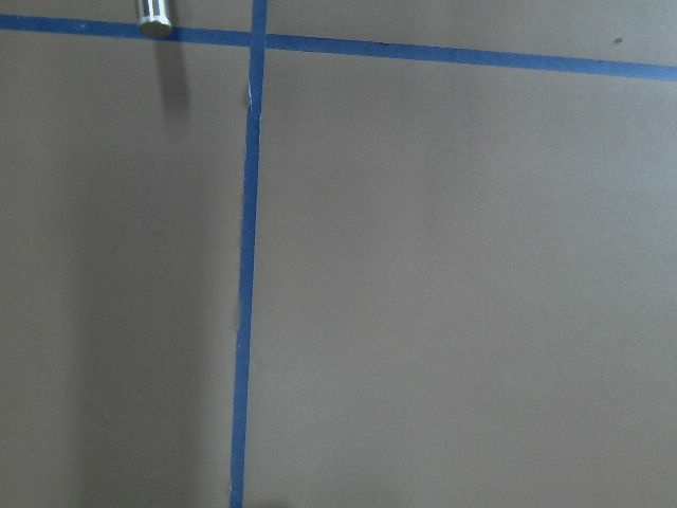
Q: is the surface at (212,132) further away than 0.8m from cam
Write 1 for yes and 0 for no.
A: 0
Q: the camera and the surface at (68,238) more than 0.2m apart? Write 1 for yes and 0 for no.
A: 1
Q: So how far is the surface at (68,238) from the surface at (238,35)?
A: 0.184m
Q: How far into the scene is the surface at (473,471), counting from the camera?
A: 0.369m
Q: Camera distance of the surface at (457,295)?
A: 0.360m
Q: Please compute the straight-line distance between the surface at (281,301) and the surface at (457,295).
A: 0.129m
